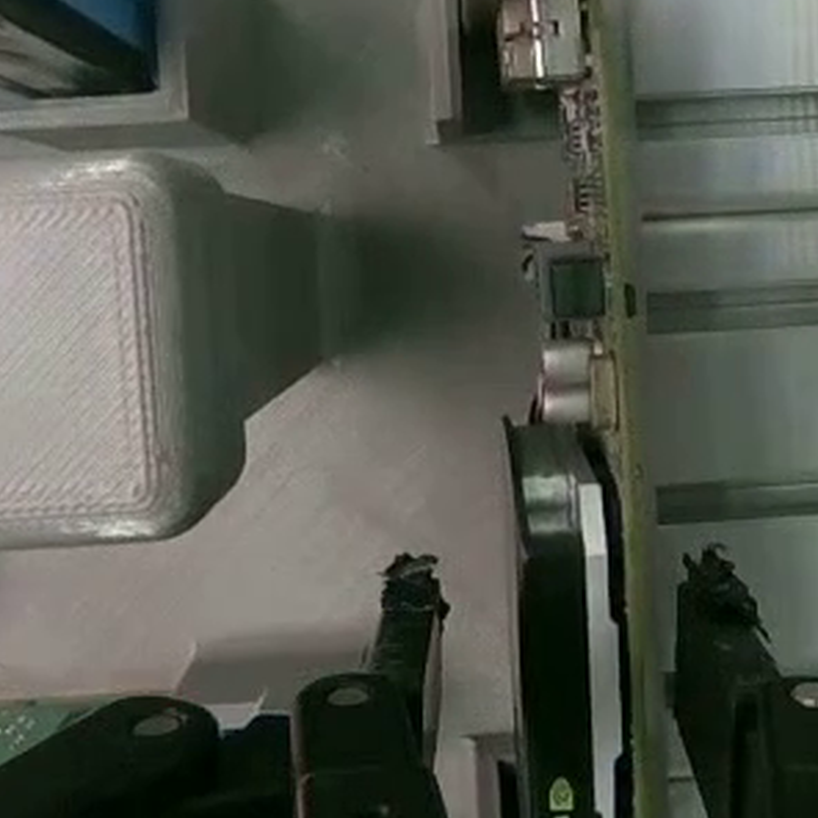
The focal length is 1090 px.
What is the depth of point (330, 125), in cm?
21.5
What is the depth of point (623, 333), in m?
0.14
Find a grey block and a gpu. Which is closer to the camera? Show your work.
Grey block: pixel (17, 352), depth: about 7.5 cm
Gpu: pixel (587, 294), depth: about 14.2 cm
Compare the depths: 7.5 < 14.2
Closer: grey block
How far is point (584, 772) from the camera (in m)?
0.14
